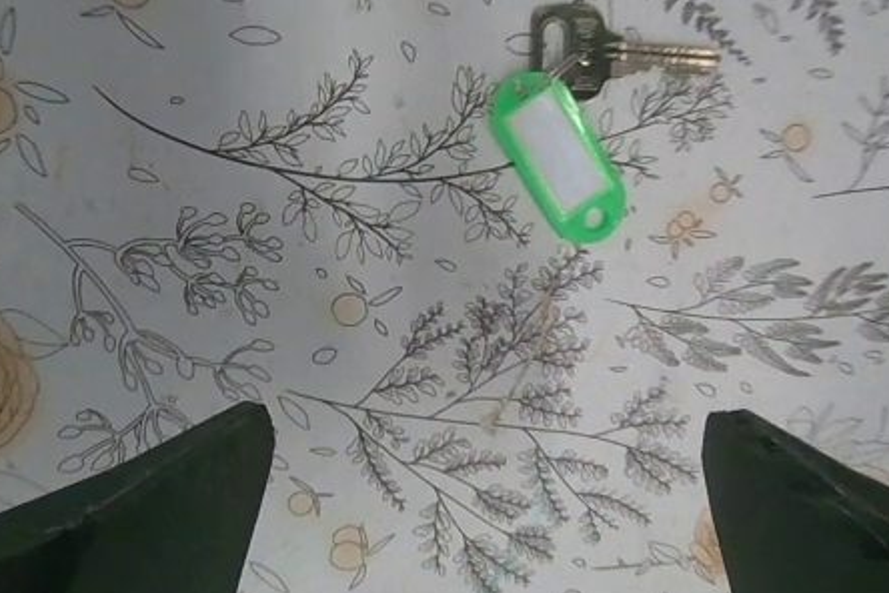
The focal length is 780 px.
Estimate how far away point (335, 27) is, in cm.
18.8
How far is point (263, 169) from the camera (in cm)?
19.1
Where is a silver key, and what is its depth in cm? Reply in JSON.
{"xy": [603, 57], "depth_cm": 20.3}
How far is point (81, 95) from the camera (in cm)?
17.9
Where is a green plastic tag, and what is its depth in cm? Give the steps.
Position in the image: (541, 127)
Endpoints: (510, 78), (608, 234)
Span in pixels = sqrt((608 - 510)^2 + (234 - 78)^2) = 184 px
Real span: about 4.8 cm
Depth = focal length * real span / span in pixels = 780 * 4.8 / 184 = 20.3 cm
